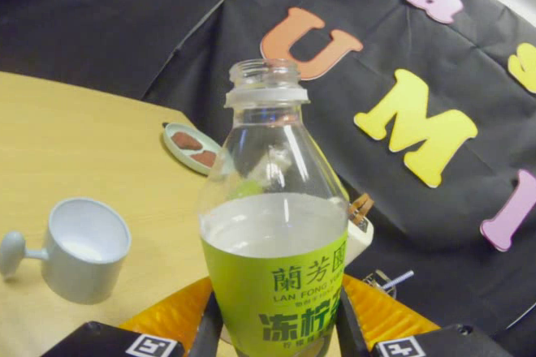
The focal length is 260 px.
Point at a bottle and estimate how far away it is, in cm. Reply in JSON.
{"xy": [273, 198], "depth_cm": 9.2}
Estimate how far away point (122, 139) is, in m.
0.486
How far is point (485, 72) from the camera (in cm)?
59.8
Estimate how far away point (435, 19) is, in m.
0.633
